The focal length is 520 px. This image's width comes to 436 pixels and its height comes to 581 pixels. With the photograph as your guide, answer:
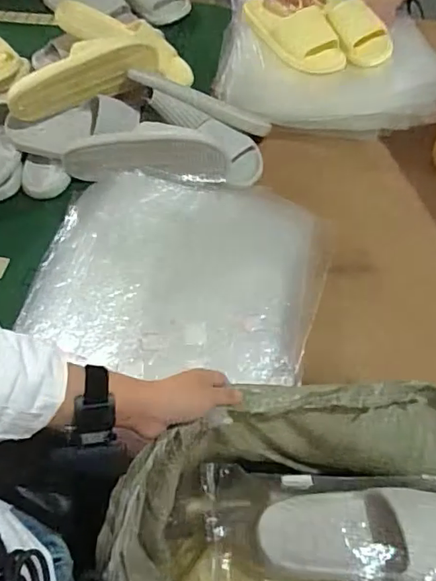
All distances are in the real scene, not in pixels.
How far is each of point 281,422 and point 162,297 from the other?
255 millimetres

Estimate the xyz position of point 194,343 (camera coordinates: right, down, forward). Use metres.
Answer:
(-0.035, 0.073, 0.720)

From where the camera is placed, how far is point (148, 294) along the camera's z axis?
0.752 m

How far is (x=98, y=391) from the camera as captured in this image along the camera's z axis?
0.464m

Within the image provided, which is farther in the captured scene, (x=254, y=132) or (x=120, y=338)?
(x=254, y=132)

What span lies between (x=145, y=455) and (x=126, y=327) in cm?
25.4

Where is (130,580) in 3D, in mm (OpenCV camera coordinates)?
(-87, 281, 508)

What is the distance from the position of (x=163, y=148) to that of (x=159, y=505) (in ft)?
1.668

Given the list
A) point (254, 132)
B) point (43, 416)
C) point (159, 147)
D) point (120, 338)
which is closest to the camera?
point (43, 416)

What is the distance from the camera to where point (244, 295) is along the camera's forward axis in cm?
75.2

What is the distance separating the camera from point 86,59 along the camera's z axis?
2.565 feet

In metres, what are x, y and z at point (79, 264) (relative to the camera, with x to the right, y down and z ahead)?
(-0.209, -0.039, 0.770)

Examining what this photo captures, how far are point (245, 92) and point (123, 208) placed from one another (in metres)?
0.340

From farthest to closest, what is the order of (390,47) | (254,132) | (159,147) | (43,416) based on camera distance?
(390,47), (254,132), (159,147), (43,416)

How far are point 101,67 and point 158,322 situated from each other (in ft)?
1.341

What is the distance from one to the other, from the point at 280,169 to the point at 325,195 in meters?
0.089

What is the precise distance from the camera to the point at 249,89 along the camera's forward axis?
38.15 inches

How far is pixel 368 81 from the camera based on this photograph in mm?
960

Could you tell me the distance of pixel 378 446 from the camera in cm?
63.3

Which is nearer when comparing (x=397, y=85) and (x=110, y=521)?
(x=110, y=521)

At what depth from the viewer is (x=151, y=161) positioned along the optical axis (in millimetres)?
822

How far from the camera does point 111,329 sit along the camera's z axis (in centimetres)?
71.6
